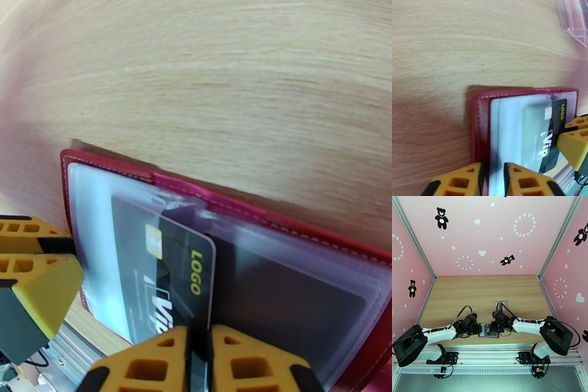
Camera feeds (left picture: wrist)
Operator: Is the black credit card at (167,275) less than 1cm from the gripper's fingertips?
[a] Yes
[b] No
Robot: [b] No
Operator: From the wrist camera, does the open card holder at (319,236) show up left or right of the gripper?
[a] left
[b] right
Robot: [b] right
